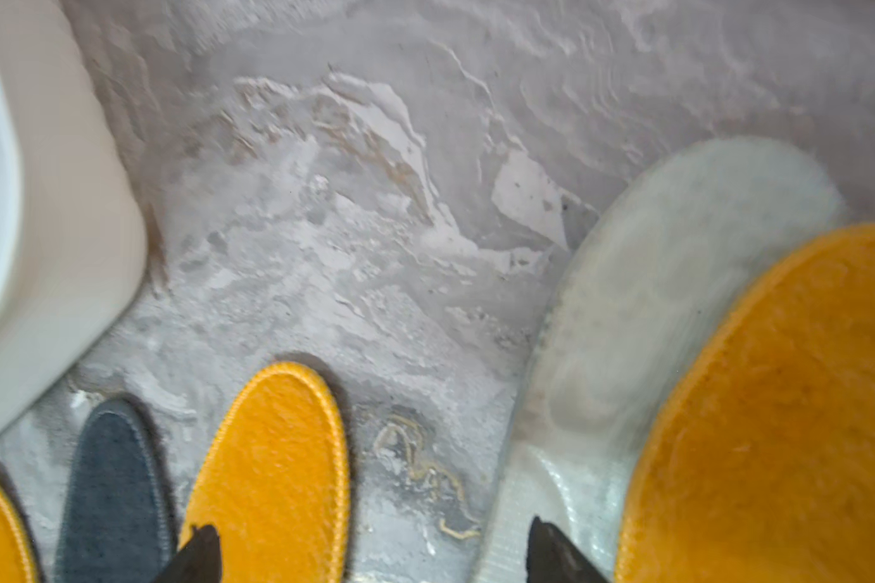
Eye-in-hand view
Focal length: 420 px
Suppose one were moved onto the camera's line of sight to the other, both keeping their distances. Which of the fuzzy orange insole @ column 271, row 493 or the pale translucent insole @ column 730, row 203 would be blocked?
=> the fuzzy orange insole
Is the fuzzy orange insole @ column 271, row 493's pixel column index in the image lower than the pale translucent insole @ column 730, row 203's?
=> yes
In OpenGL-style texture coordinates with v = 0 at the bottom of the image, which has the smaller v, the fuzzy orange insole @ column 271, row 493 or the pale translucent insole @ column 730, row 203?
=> the fuzzy orange insole
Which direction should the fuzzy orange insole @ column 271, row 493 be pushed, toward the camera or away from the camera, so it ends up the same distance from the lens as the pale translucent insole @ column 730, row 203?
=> toward the camera
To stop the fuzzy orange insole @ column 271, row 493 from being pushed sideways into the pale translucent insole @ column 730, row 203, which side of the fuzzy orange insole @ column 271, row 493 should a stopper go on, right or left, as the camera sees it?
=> right
